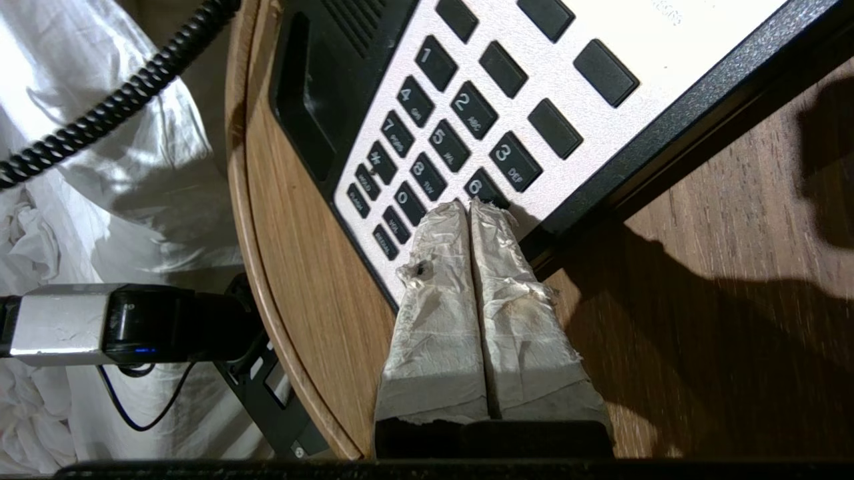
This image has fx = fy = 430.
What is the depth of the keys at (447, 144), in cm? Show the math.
Real size ≈ 1.5 cm
Edge pixels: (435, 128), (463, 164)
Apparent size = √((463 - 435)² + (164 - 128)²) = 46 px
Depth = focal length × real size / apparent size = 430 × 1.5 / 46 = 14.0 cm
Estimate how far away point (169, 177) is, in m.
0.489
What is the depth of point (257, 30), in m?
0.275
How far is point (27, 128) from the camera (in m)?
0.425
